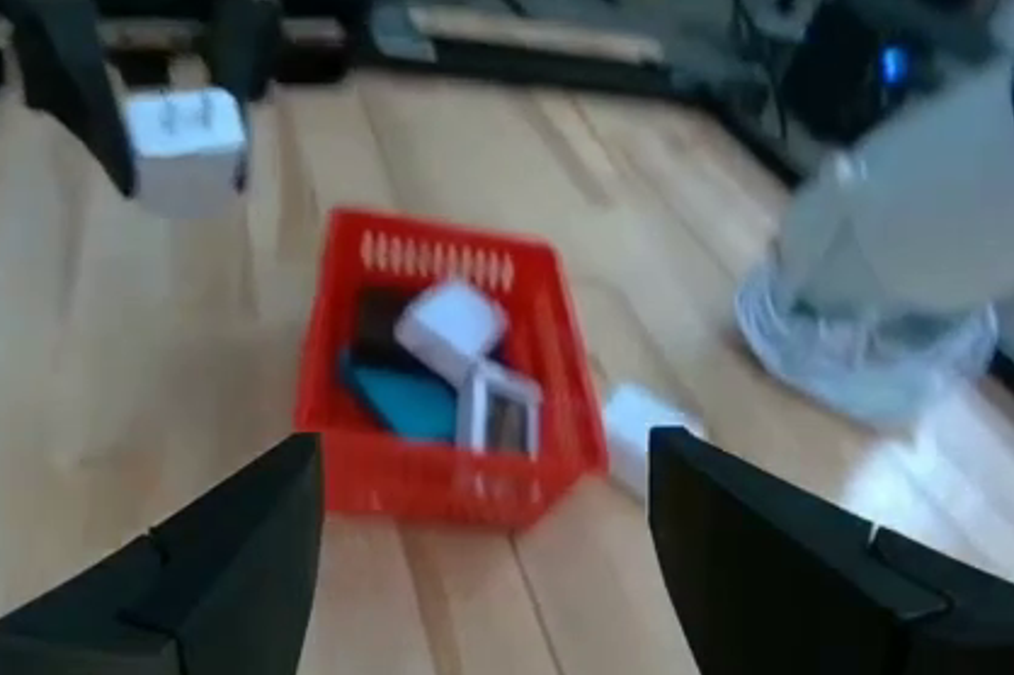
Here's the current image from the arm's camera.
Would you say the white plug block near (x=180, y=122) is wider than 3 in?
No.
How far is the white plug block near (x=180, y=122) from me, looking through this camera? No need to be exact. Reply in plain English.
Along the camera's viewing axis, the white plug block near (x=180, y=122) is 11 in out.
